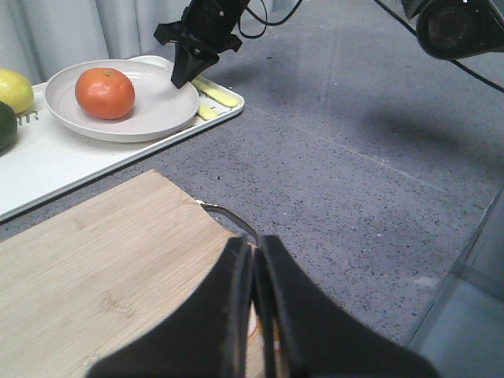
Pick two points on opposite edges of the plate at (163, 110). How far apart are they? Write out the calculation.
True size ≈ 19.7 cm
Opposite edges: (46, 101), (198, 101)
Size in pixels = 198 - 46 = 152 px
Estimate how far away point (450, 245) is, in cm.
36.9
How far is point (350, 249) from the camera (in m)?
0.362
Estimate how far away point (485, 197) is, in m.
0.425
